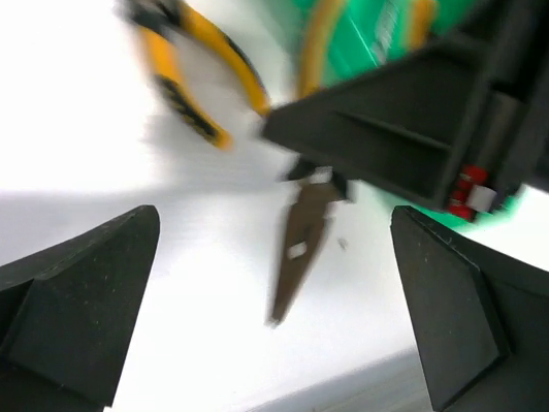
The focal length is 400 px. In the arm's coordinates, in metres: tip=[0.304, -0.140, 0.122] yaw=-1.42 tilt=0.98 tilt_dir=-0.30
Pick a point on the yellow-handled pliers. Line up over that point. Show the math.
Yellow-handled pliers: pixel (159, 13)
Spot straight below the gripper: (174, 190)
Offset right in the picture ≈ -0.012 m
Offset up in the picture ≈ 0.104 m
Picture right, in the arm's axes = (cos(yaw), sin(yaw)) = (cos(-1.42), sin(-1.42)) = (0.150, -0.989)
Picture up, in the arm's axes = (-sin(yaw), cos(yaw)) = (0.989, 0.150)
Move = offset right × picture right + offset up × picture up = -0.012 × (0.150, -0.989) + 0.104 × (0.989, 0.150) = (0.101, 0.027) m
Goal = tip + move = (0.304, -0.140) + (0.101, 0.027) = (0.405, -0.113) m
Length of the move = √(0.101² + 0.027²) = 0.105 m
Already lined up (within 0.02 m)? 0.105 ≥ 0.02, so no
